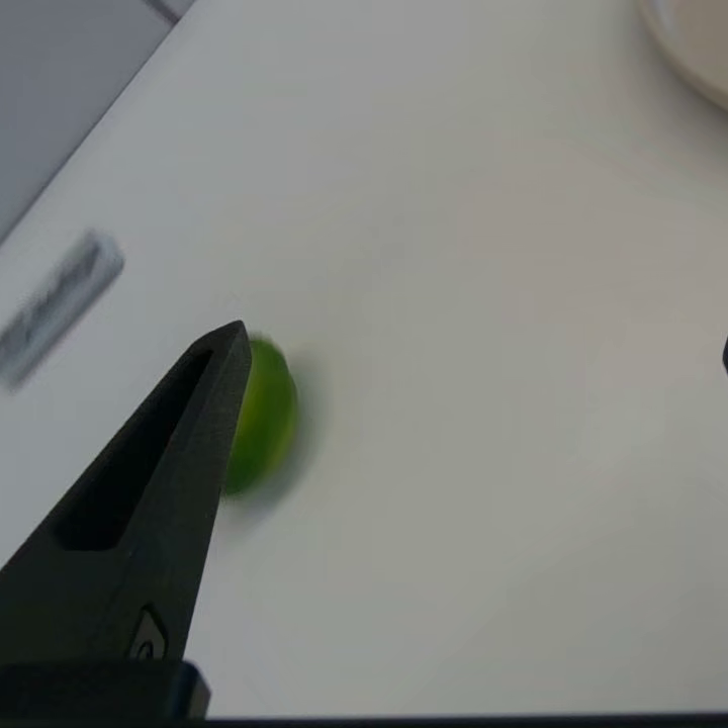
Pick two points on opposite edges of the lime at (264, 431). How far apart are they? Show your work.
Real span: about 6.8 cm
Edge pixels: (255, 484), (279, 350)
Span in the image = sqrt((279 - 255)^2 + (484 - 350)^2) = 136 px
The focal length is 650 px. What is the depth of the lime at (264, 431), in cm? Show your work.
Depth = focal length * real span / span in the image = 650 * 6.8 / 136 = 32.5 cm
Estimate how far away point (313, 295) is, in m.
0.377
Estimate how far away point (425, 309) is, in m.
0.344
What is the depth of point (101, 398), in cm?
43.1
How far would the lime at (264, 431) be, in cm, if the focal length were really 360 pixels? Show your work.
Depth = focal length * real span / span in the image = 360 * 6.8 / 136 = 18.0 cm
